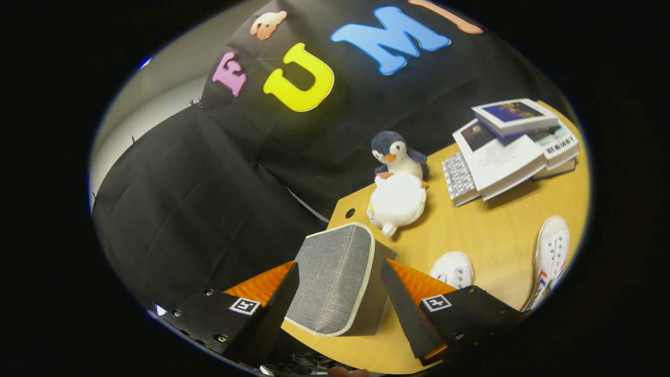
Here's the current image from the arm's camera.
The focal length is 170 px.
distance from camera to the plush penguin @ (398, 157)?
The camera is 45.5 centimeters from the plush penguin @ (398, 157).

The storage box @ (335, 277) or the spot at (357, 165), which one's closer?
Looks like the storage box @ (335, 277).

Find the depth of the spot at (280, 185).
It's about 111.1 centimeters away.

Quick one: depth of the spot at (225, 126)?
Depth: 91.2 centimeters.

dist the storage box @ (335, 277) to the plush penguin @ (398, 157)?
Approximately 38.3 centimeters.

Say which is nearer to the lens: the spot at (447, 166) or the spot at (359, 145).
Closer: the spot at (447, 166)

